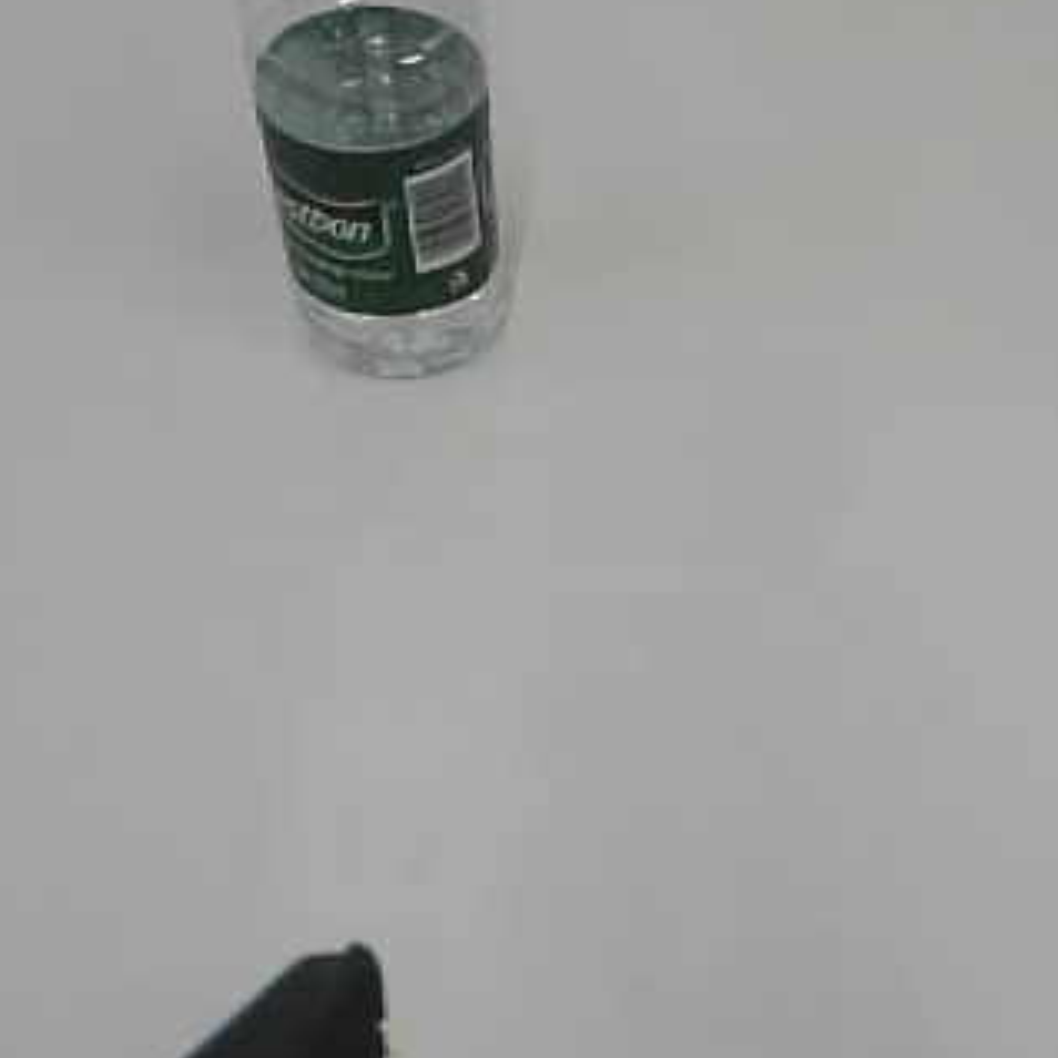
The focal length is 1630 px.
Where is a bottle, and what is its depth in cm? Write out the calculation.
Pixel: (357, 18)
Endpoints: (269, 158), (487, 135)
Apparent size = sqrt((487 - 269)^2 + (158 - 135)^2) = 219 px
Physical size: about 5.5 cm
Distance = focal length * physical size / apparent size = 1630 * 5.5 / 219 = 40.9 cm
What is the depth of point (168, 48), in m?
0.55
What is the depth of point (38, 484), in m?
0.44
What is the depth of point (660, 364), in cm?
48.0
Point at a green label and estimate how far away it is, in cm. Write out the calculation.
Pixel: (387, 227)
Endpoints: (281, 220), (493, 204)
Apparent size = sqrt((493 - 281)^2 + (220 - 204)^2) = 213 px
Physical size: about 5.5 cm
Distance = focal length * physical size / apparent size = 1630 * 5.5 / 213 = 42.1 cm
